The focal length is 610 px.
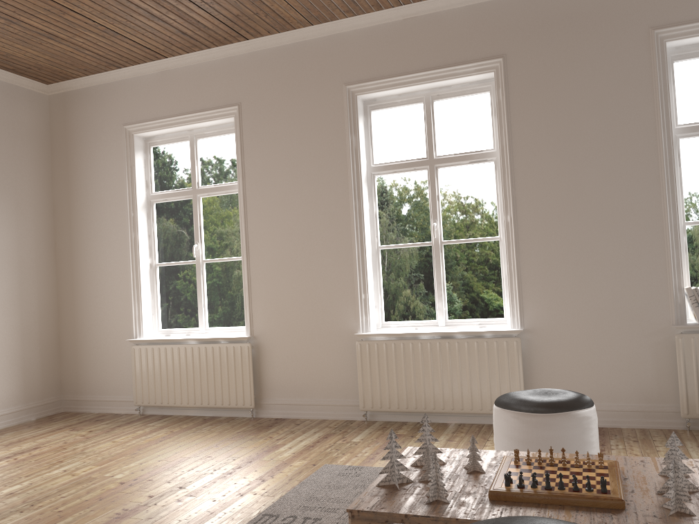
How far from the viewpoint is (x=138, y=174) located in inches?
221

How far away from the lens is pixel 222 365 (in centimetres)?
510

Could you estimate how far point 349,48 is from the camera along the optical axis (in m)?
4.79

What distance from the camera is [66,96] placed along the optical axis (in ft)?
19.1

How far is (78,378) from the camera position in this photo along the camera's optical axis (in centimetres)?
575

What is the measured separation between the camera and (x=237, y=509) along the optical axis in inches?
117

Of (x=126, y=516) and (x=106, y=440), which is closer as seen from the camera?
(x=126, y=516)

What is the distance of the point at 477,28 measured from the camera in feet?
14.6

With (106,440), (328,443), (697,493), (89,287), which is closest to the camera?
(697,493)

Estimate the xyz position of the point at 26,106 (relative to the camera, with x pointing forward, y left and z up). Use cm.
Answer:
(567, 298, 143)

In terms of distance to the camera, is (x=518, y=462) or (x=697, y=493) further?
(x=518, y=462)

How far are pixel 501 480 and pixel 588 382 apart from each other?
2242 mm

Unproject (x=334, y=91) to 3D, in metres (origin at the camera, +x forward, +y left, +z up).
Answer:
(4.83, 0.12, 1.35)

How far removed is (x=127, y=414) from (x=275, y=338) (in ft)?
5.32

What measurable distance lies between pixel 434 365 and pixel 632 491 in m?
2.38

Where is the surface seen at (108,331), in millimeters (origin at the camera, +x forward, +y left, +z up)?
(5626, 2209, -640)

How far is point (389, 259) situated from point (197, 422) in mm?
2035

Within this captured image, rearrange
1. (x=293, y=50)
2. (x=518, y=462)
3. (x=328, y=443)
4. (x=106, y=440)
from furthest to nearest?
(x=293, y=50), (x=106, y=440), (x=328, y=443), (x=518, y=462)

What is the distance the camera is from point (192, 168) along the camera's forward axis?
5518 millimetres

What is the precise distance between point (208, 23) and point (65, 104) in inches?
79.4

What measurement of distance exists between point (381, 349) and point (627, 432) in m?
1.74

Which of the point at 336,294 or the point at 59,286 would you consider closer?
the point at 336,294

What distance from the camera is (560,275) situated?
422 centimetres
